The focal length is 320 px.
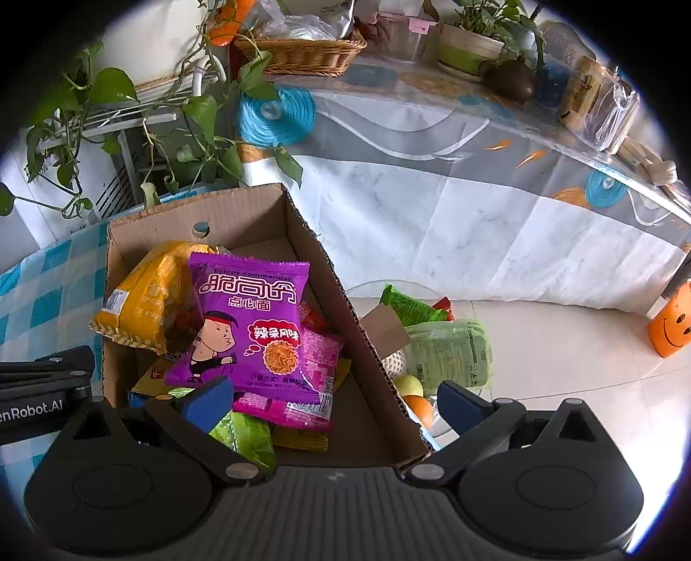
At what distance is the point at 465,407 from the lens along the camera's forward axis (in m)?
0.10

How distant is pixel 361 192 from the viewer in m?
0.47

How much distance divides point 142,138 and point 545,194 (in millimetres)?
785

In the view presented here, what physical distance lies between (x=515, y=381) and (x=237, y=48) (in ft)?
2.65

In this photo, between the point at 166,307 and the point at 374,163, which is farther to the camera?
the point at 374,163

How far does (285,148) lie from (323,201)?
0.352 feet

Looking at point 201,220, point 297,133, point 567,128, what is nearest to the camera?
point 201,220

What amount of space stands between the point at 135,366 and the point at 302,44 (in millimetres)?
431

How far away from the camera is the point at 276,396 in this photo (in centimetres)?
19.3

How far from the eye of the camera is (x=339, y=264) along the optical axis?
595 millimetres

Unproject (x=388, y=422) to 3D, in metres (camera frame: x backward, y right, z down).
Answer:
(-0.222, 0.039, 0.094)

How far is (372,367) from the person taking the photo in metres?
0.23

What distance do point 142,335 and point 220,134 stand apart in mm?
294

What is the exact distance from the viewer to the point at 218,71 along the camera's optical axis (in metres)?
0.33

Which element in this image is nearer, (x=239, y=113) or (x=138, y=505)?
(x=138, y=505)

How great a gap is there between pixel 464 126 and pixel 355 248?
0.928 feet

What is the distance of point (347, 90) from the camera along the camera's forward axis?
362 millimetres

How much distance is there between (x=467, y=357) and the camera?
45.4 centimetres

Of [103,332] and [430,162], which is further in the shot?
[430,162]

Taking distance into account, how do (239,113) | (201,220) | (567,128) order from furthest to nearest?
(567,128) > (239,113) > (201,220)

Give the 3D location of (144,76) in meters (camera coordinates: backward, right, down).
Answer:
(-0.264, -0.226, -0.260)

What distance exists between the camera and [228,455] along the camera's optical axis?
0.198 ft

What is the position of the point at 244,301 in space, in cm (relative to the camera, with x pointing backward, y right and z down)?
(-20.5, -6.0, 0.4)
